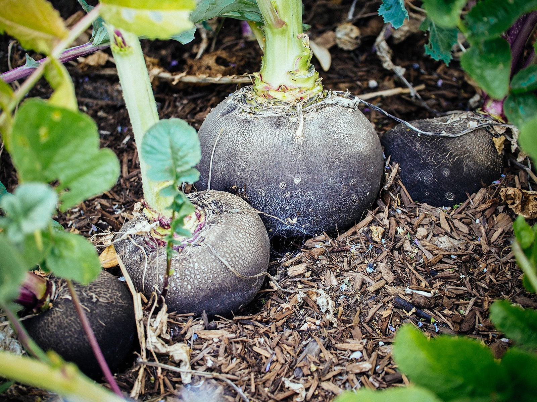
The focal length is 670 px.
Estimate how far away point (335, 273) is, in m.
0.448
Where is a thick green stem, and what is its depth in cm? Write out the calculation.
Position in the image: (138, 108)
Endpoints: (123, 30), (160, 217)
Span in the image = √((160 - 123)² + (217 - 30)²) = 191 px
True span ≈ 10.4 cm
Distance = focal length · true span / span in the image = 670 · 10.4 / 191 = 36.5 cm
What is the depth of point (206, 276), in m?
0.387
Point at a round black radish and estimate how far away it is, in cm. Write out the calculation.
Position in the image: (294, 162)
Endpoints: (199, 138), (380, 181)
Span in the image = √((380 - 199)² + (181 - 138)²) = 186 px
True span ≈ 12.5 cm
Distance = focal length · true span / span in the image = 670 · 12.5 / 186 = 45.0 cm
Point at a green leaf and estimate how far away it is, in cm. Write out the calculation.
Position in the image: (61, 151)
Endpoints: (16, 114), (108, 189)
Span in the image = √((108 - 16)² + (189 - 114)²) = 119 px
True span ≈ 5.0 cm
Distance = focal length · true span / span in the image = 670 · 5.0 / 119 = 28.2 cm
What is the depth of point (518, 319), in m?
0.290
